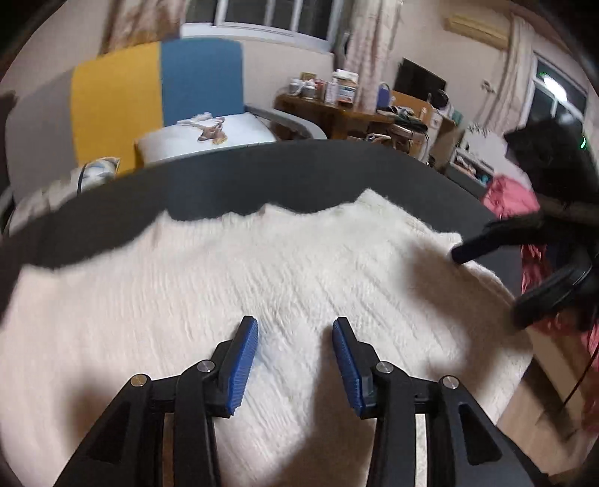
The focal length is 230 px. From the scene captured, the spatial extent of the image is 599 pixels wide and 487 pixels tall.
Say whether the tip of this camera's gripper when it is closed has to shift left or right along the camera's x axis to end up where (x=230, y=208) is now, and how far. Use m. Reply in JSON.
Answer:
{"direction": "left", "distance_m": 0.074}

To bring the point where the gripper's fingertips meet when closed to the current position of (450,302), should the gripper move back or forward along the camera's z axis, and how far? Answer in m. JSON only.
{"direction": "forward", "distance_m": 0.039}

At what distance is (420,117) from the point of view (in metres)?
1.52

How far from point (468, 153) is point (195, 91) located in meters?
2.68

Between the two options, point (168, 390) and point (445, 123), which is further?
point (445, 123)

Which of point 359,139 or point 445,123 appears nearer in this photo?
point 359,139

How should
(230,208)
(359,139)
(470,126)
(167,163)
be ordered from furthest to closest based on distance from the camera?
(470,126) → (359,139) → (167,163) → (230,208)

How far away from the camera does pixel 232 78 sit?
2.408 feet

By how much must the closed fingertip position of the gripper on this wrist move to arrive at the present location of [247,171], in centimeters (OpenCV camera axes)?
(-7.1, -17.3, 19.8)

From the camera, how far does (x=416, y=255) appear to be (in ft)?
0.66

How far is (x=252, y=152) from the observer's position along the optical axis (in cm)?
39.3

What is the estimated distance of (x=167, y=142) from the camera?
1.965 feet

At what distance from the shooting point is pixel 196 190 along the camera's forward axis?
27.5 centimetres

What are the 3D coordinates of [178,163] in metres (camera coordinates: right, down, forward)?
(-0.199, -0.169, 0.336)

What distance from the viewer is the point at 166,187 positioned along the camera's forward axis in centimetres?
27.5

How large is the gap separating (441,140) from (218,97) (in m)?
2.54

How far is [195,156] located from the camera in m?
0.36

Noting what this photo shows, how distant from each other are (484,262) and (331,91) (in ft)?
4.09

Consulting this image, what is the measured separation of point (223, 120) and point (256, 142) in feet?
0.57

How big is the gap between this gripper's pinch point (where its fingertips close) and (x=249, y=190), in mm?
209

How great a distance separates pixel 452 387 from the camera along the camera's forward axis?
0.06 meters

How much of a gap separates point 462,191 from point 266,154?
1.599ft

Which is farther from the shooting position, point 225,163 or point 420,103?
point 420,103

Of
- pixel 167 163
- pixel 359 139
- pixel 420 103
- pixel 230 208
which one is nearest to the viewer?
pixel 230 208

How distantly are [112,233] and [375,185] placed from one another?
38.5 cm

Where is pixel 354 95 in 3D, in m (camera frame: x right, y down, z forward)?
(0.362, -1.010, 1.107)

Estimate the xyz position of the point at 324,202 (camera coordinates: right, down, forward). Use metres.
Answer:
(0.038, -0.077, 0.289)
